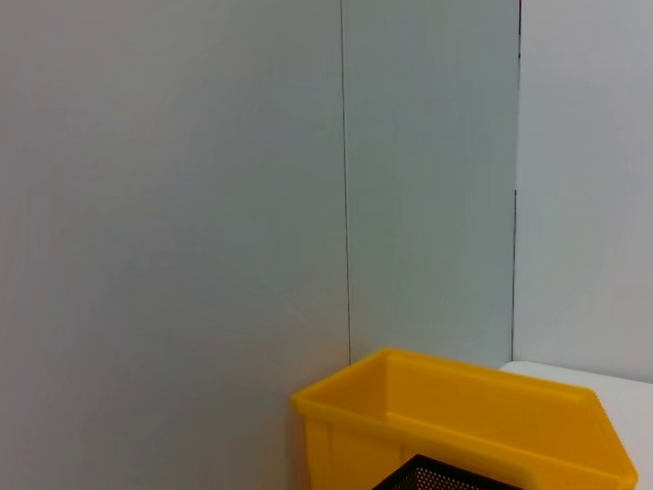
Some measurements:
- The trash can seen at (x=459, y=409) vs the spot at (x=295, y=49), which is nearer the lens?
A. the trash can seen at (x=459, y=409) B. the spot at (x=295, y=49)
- B
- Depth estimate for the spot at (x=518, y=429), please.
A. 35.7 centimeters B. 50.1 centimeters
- B
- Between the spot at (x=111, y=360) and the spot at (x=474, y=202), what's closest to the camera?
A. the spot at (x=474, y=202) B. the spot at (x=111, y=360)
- B
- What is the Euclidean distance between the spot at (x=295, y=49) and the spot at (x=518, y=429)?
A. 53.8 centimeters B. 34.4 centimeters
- B
